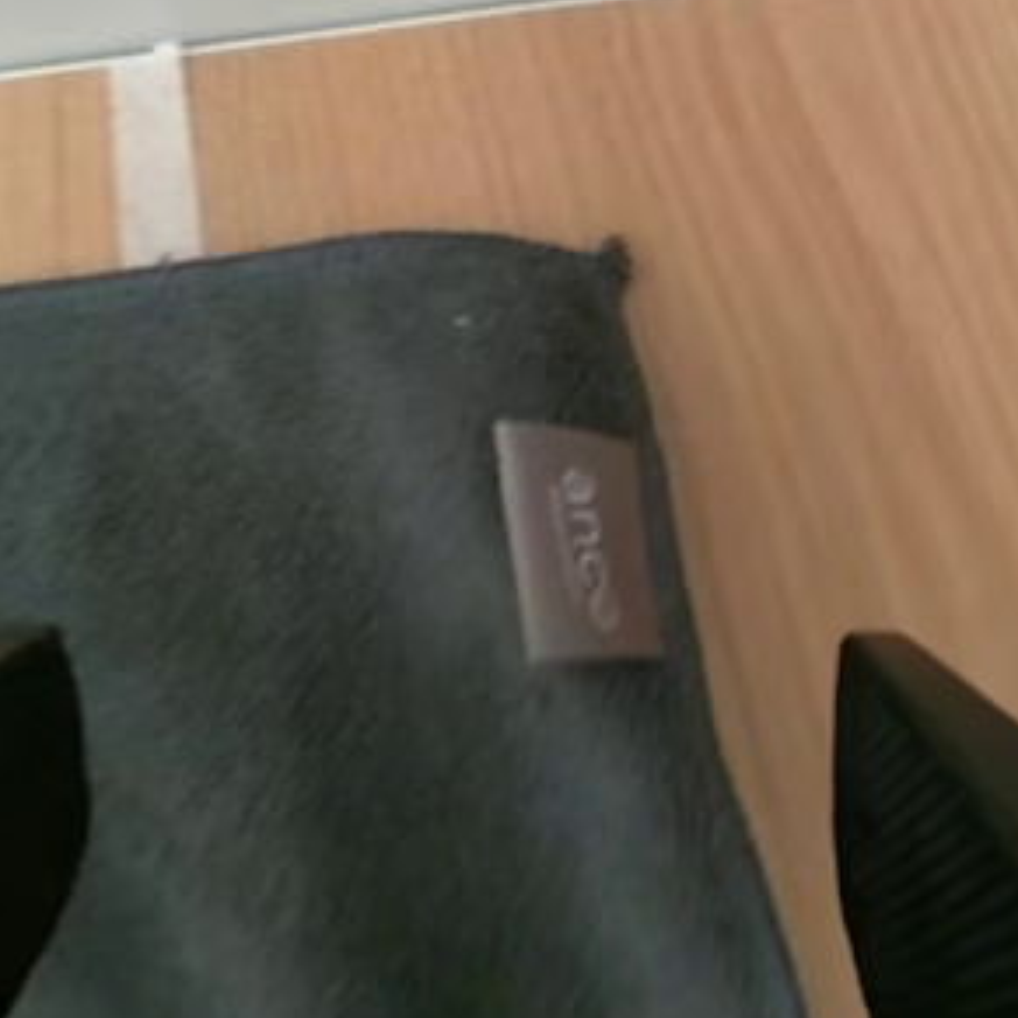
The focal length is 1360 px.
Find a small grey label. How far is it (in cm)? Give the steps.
Pixel: (568, 481)
Endpoints: (562, 427), (593, 659)
Size in pixels = sqrt((593 - 562)**2 + (659 - 427)**2) = 234 px
Real size ~ 3.2 cm
Depth = focal length * real size / size in pixels = 1360 * 3.2 / 234 = 18.6 cm
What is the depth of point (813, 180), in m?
0.22
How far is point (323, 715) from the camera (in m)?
0.18
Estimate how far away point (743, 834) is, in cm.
17.7
